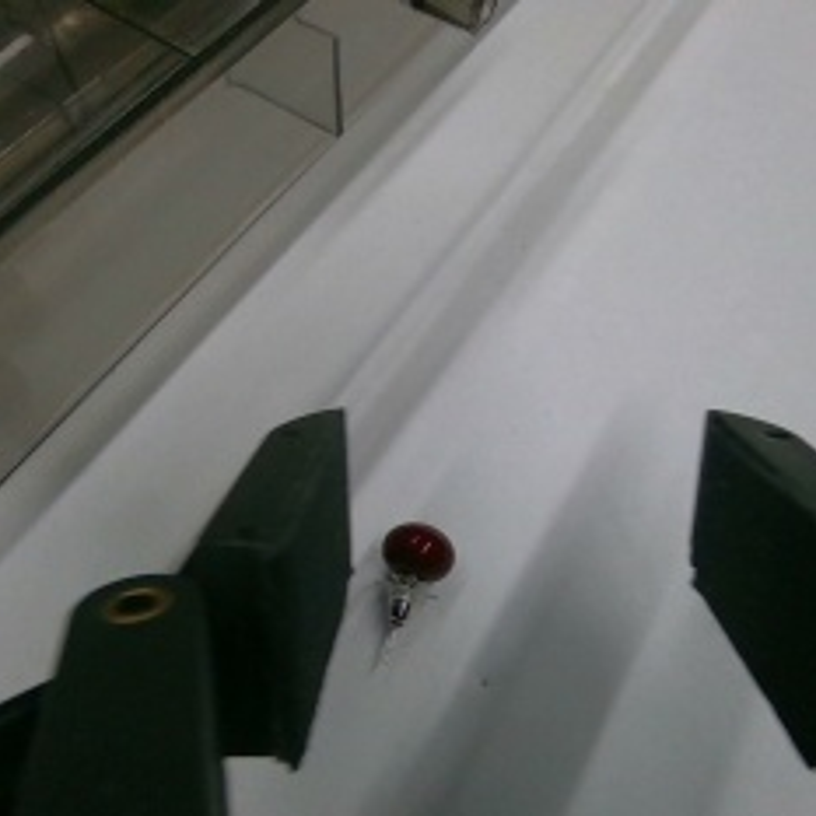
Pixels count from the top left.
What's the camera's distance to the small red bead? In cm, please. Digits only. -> 12
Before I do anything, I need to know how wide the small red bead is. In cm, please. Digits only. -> 1
